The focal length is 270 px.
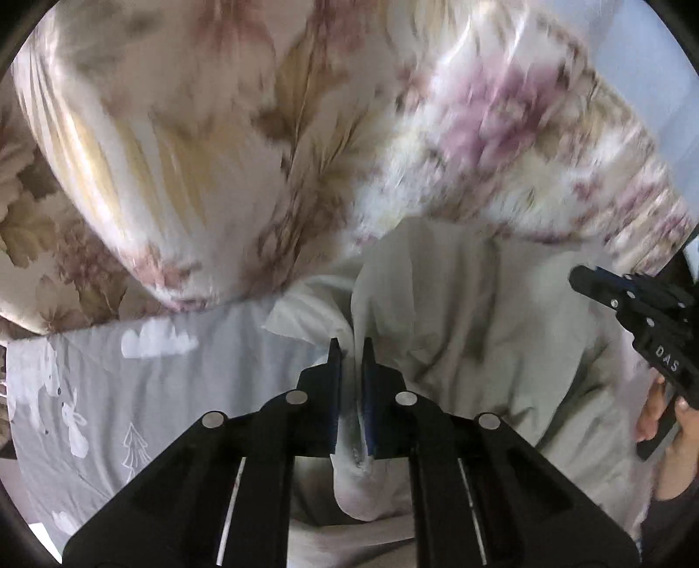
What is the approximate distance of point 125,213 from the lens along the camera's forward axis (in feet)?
0.29

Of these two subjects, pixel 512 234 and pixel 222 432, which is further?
pixel 512 234

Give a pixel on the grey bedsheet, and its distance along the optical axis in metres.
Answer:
(174, 384), 0.162 metres

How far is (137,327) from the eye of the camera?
0.17 metres

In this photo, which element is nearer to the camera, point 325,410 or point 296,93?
point 325,410

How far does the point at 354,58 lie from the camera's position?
146 mm

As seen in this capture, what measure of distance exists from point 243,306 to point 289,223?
0.276 ft

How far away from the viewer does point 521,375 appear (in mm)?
148

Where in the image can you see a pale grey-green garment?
(471, 332)

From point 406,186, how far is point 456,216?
64 millimetres

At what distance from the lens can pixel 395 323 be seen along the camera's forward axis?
11.6cm

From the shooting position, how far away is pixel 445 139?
0.20 meters

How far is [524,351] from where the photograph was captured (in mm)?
150

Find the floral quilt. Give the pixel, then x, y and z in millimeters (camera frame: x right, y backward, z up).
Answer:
[306,130], at (-31, -171, 107)

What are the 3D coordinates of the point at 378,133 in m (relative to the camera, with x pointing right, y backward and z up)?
(0.026, -0.219, 0.132)

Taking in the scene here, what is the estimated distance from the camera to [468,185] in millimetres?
223

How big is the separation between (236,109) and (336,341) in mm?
112

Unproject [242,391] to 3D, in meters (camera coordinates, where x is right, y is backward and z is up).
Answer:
(-0.077, -0.173, -0.080)

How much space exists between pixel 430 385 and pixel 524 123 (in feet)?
0.66
